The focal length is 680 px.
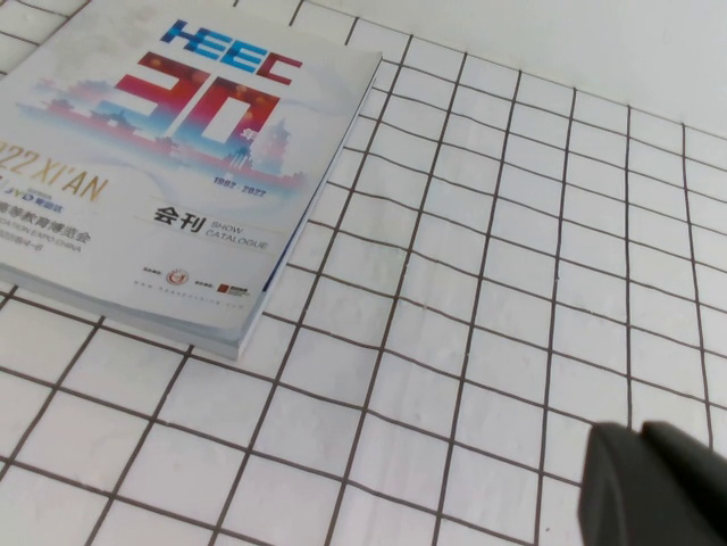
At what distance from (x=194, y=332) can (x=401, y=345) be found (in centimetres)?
11.2

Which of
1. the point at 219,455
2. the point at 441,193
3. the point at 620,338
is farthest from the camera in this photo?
the point at 441,193

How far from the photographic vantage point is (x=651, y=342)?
0.42m

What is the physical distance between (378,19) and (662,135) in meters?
0.25

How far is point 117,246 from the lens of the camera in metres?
0.36

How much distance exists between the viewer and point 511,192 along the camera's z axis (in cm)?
47.4

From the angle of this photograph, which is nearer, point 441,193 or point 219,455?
point 219,455

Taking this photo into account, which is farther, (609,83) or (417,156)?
(609,83)

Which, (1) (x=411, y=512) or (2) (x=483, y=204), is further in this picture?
(2) (x=483, y=204)

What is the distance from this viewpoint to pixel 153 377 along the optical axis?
1.091ft

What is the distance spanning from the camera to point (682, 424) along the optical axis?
384 millimetres

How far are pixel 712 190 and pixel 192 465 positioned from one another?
0.43 metres

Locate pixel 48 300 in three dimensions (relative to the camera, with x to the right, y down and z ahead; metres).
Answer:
(-0.153, 0.010, 0.345)

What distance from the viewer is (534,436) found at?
1.181 feet

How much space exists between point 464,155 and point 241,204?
17.3 centimetres

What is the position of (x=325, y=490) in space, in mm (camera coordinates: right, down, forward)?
(-13, 97, 318)

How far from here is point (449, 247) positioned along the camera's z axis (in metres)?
0.43

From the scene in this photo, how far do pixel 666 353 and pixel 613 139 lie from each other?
0.643 feet

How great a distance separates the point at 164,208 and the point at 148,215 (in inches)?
0.41

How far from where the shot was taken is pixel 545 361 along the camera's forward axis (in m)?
0.39

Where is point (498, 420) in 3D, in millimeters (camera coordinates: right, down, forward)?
(76, 73, 361)

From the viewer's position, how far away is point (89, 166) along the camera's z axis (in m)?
0.40

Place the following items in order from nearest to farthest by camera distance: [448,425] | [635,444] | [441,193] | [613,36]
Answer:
[635,444] < [448,425] < [441,193] < [613,36]
